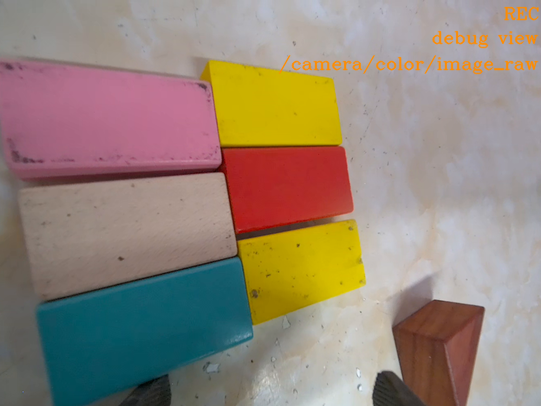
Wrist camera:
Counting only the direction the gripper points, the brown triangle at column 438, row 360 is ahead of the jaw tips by 4 cm.
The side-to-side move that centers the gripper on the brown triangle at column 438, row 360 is 9 cm right.
